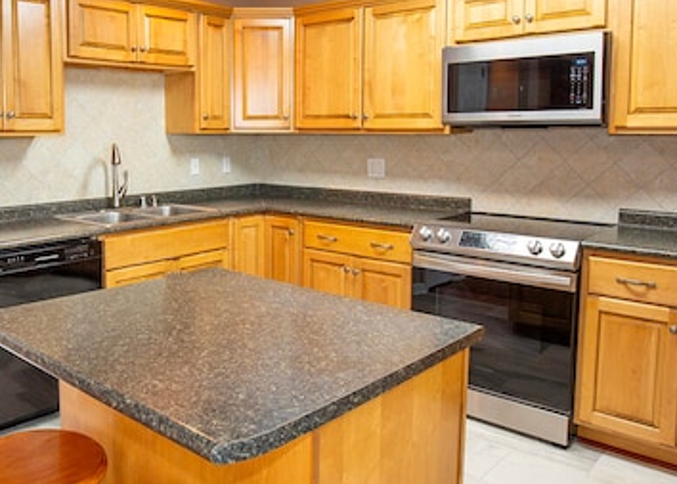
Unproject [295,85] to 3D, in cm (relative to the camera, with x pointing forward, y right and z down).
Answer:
(417, -29, -102)

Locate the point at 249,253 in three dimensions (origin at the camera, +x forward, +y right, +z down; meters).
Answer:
(4.09, -0.57, 0.07)

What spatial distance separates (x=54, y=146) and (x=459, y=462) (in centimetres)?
287

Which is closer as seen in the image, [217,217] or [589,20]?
[589,20]

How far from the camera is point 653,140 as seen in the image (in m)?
3.30

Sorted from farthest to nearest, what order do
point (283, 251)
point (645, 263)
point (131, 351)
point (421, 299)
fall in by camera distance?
point (283, 251) → point (421, 299) → point (645, 263) → point (131, 351)

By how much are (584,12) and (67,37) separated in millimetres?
2573

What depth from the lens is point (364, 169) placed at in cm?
439

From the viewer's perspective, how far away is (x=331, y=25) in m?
3.98

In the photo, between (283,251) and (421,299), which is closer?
(421,299)

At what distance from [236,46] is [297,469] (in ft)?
11.0

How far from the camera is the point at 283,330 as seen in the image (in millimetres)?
1653

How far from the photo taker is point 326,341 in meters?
1.57

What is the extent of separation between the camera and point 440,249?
335 cm

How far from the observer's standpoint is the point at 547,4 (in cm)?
319

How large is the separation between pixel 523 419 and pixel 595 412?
32 cm

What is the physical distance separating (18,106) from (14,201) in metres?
0.62

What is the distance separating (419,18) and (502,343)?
5.88 feet

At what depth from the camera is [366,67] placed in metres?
3.85

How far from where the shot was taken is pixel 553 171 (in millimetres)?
3602

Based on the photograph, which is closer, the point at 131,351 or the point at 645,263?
the point at 131,351

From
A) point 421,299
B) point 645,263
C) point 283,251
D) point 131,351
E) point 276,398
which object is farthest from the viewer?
point 283,251

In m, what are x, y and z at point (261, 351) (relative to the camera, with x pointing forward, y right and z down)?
(1.48, -0.18, 0.25)
